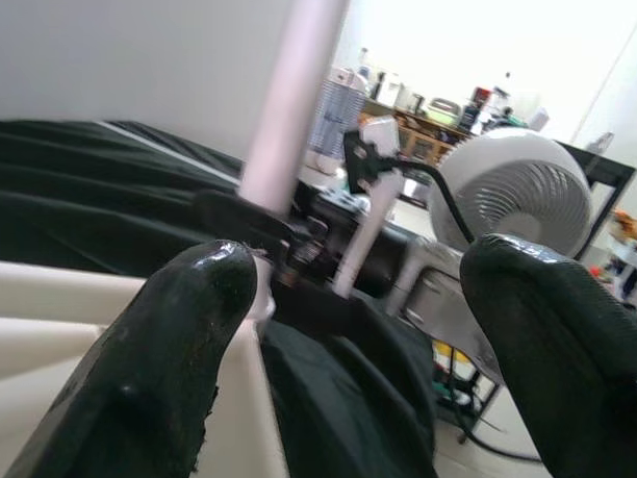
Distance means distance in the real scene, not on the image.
Next, the distance between point <393, 180> and point <532, 407>. A rough figure will do. Tell me briefly.

That's roughly 204 millimetres.

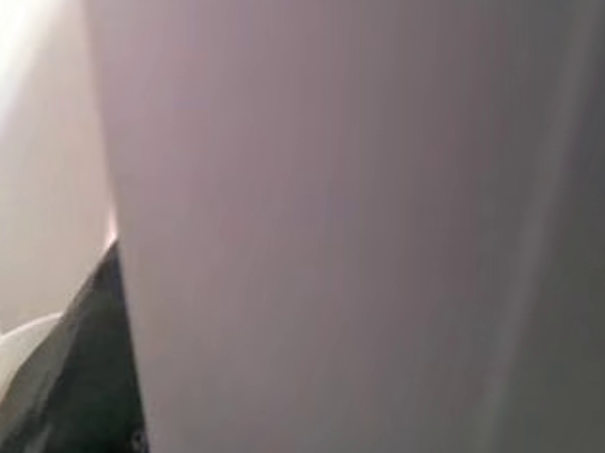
Next, the distance between point <154, 16> and point <319, 20>. A rough figure will do. Tell me briefly.

That's roughly 15 millimetres.

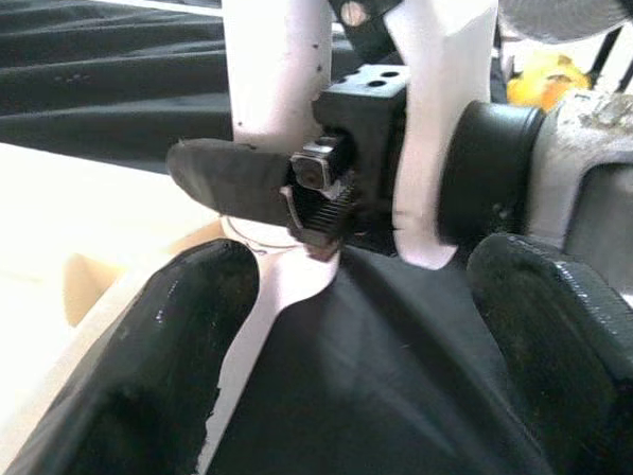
Next, the distance between point <276, 98> and point <598, 136>. A rough figure will do. Tell me briefly.

That's roughly 92 millimetres.

